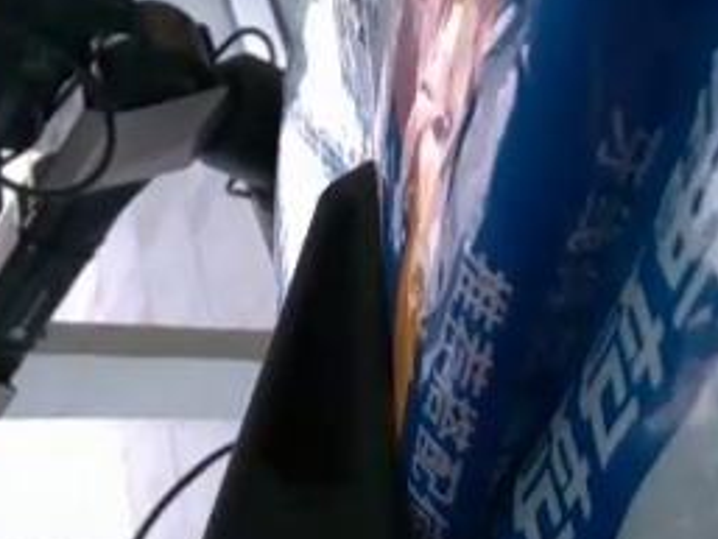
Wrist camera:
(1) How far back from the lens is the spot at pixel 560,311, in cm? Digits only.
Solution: 7.0
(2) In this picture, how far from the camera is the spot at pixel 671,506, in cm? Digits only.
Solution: 6.3
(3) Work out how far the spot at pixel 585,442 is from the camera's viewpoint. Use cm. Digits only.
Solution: 7.0
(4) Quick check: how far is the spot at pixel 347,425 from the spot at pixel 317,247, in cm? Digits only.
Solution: 2.3
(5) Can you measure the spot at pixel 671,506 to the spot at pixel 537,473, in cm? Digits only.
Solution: 1.3
